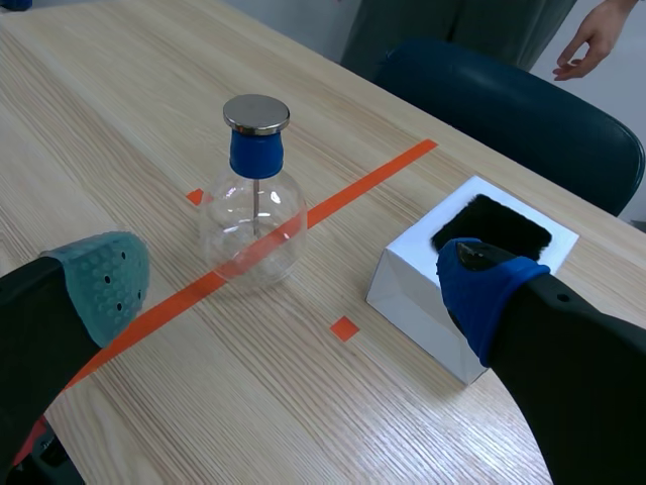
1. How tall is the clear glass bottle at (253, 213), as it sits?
15.5 centimeters
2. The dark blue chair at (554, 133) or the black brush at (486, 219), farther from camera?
the dark blue chair
